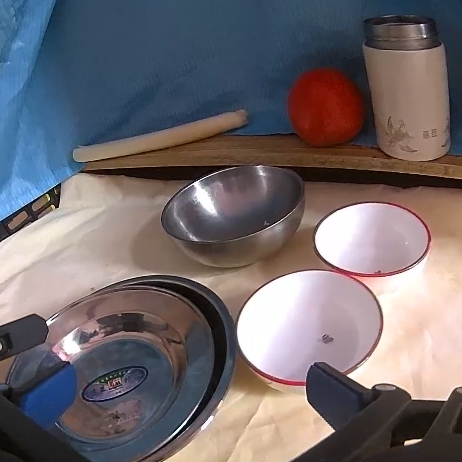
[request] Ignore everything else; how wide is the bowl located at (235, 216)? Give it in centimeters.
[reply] ~12.1 cm
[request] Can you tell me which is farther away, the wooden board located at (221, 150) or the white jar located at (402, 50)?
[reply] The wooden board
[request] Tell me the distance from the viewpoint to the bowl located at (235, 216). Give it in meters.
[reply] ~0.346 m
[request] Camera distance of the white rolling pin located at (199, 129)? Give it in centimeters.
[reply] ~39.1 cm
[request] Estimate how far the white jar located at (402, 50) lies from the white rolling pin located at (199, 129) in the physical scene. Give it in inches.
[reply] ~9.5 in
